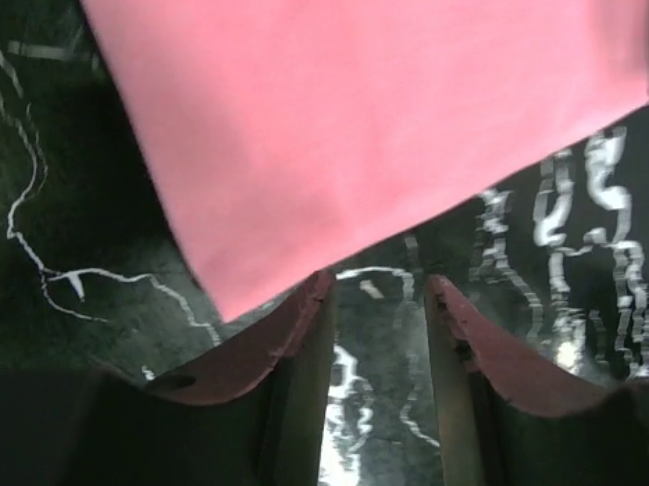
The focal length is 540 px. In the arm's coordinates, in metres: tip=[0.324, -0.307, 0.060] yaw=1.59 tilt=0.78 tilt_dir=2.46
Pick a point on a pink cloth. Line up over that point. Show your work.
Pink cloth: at (339, 56)
Where the gripper would land: (311, 243)
Offset right in the image ≈ 0.010 m
Offset up in the image ≈ 0.062 m
Image right, in the arm's axes = (cos(yaw), sin(yaw)) = (cos(1.59), sin(1.59)) = (-0.019, 1.000)
Image up, in the arm's axes = (-sin(yaw), cos(yaw)) = (-1.000, -0.019)
Move = offset right * image right + offset up * image up = 0.010 * (-0.019, 1.000) + 0.062 * (-1.000, -0.019) = (-0.062, 0.009) m
Goal = tip + move = (0.324, -0.307) + (-0.062, 0.009) = (0.262, -0.298) m
Distance to move = sqrt((-0.062)^2 + 0.009^2) = 0.063 m
Already lined up (within 0.02 m)? 0.063 >= 0.02, so no
